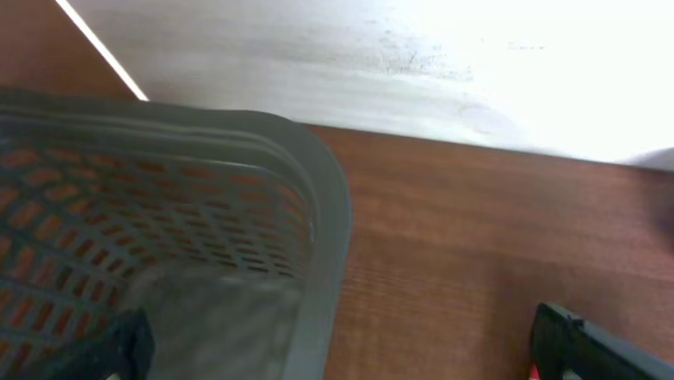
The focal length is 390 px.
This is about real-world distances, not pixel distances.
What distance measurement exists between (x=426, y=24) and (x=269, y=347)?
0.37 m

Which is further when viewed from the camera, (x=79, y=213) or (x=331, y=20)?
(x=331, y=20)

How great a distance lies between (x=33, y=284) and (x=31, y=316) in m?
0.03

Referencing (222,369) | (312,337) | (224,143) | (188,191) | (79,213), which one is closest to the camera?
(312,337)

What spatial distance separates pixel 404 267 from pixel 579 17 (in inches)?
12.25

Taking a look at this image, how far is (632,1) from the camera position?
0.32 metres

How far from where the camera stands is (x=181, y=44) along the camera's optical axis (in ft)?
1.64

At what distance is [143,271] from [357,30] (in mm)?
360

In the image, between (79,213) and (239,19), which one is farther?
(239,19)

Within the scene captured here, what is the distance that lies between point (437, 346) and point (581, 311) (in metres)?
0.17

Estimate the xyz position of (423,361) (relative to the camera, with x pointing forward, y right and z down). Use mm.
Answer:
(414, 93, 185)

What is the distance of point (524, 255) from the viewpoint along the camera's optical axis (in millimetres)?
458

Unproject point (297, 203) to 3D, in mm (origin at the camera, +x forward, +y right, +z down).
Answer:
(253, -26, 9)

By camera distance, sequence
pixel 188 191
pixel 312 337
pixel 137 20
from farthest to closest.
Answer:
pixel 137 20 > pixel 188 191 > pixel 312 337

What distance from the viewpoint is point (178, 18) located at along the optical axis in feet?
1.51

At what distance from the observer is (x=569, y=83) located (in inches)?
16.21

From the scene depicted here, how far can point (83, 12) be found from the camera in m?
0.49

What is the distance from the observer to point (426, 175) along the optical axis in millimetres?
522

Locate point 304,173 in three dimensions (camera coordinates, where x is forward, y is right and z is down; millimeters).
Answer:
(209, -17, -9)

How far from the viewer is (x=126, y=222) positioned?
1.234 feet

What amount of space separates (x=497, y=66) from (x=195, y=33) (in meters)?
0.36

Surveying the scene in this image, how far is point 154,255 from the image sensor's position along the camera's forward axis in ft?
1.44

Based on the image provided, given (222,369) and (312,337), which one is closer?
(312,337)
